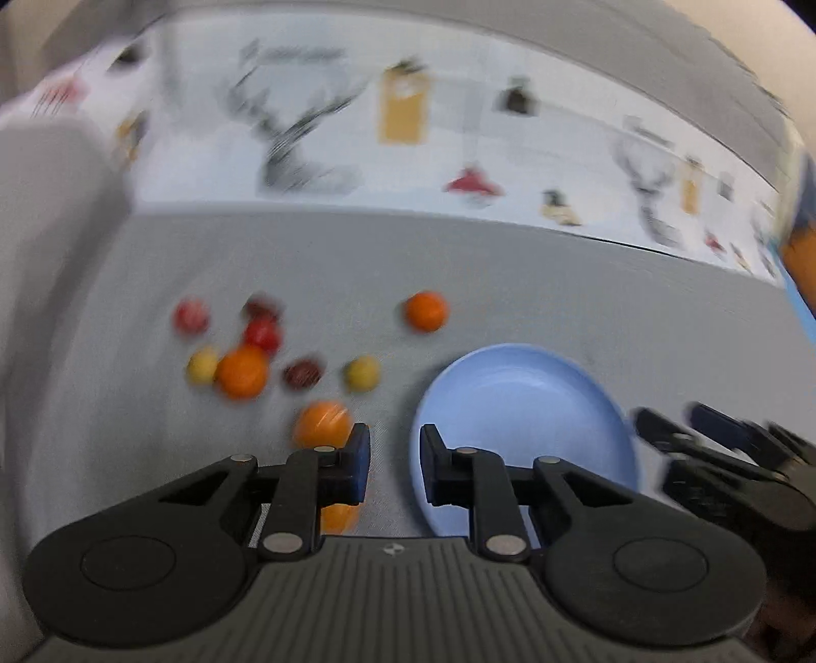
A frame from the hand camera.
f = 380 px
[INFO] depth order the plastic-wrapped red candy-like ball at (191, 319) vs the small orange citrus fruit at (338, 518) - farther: the plastic-wrapped red candy-like ball
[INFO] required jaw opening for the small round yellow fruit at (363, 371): 0.026 m
